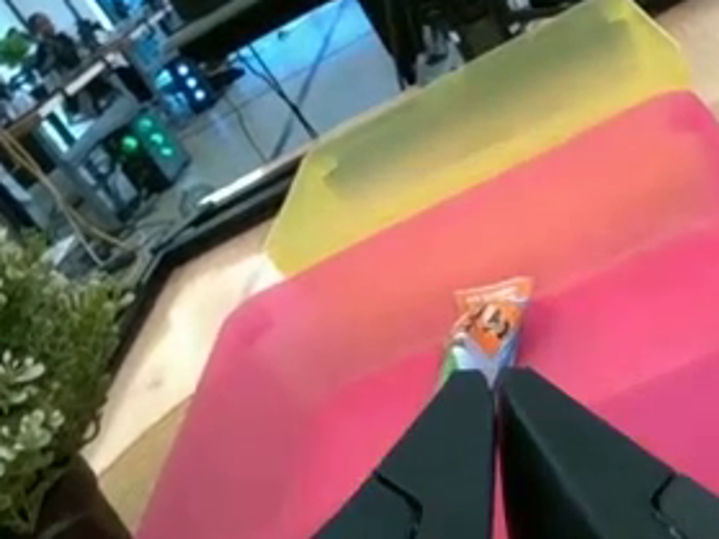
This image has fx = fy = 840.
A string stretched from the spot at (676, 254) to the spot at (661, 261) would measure 0.008 metres.
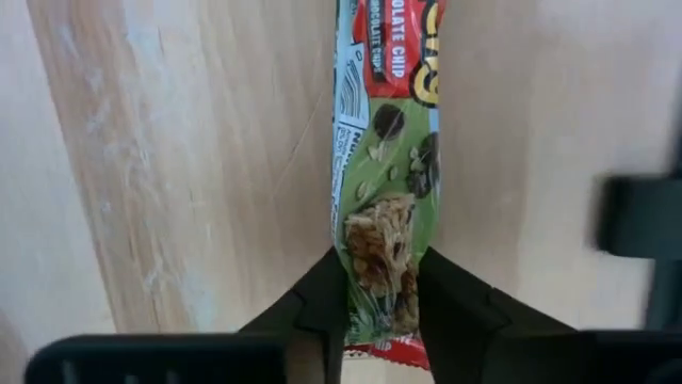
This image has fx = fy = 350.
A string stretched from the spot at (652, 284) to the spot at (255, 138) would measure 0.157 metres.
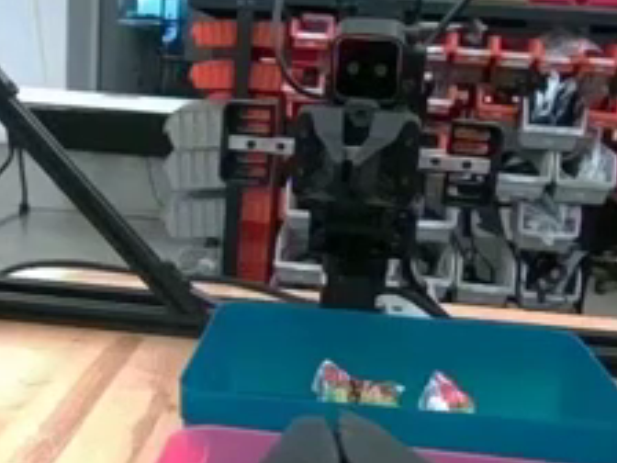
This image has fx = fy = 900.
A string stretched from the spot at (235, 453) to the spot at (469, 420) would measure 0.121 metres.
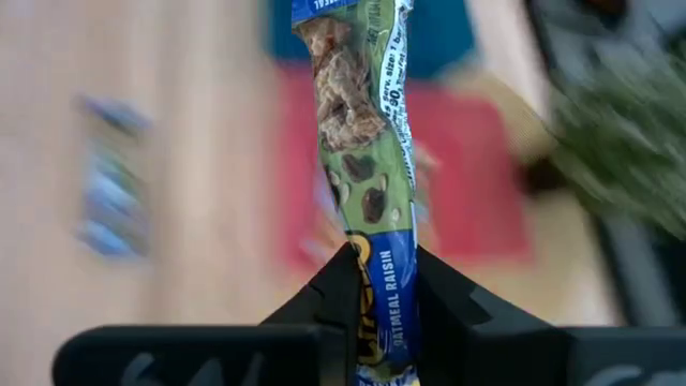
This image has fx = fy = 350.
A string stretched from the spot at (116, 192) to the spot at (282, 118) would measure 0.167 metres.
